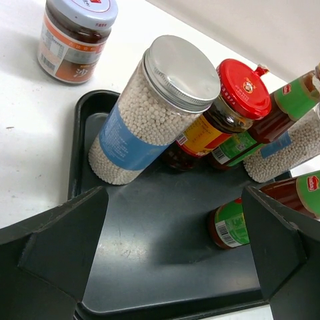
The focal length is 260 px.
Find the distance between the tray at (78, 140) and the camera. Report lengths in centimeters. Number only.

25.0

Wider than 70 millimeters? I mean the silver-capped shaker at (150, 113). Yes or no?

No

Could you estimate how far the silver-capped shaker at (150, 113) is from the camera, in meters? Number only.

0.181

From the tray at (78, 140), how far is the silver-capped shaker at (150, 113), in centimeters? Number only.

10.4

